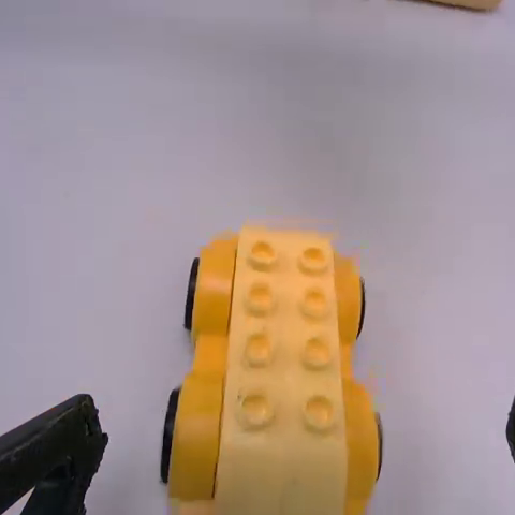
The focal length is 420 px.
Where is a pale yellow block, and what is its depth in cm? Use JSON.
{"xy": [282, 464], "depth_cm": 10.3}
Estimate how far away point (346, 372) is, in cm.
12.8
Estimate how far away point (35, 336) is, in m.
0.145
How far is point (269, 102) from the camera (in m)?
0.252
